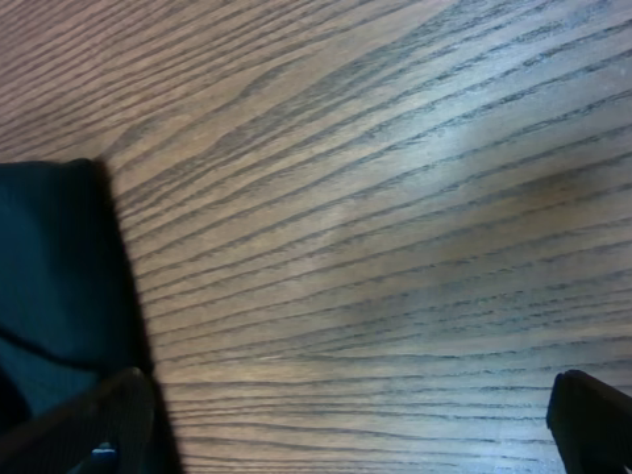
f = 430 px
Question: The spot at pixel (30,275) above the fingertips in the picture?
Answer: Yes.

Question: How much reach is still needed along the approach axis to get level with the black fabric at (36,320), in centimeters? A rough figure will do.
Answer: Approximately 9 centimeters.

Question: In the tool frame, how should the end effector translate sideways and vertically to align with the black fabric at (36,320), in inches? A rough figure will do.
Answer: 6 inches left, 2 inches down.

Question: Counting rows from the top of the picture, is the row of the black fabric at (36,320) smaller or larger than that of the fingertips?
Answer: Smaller.

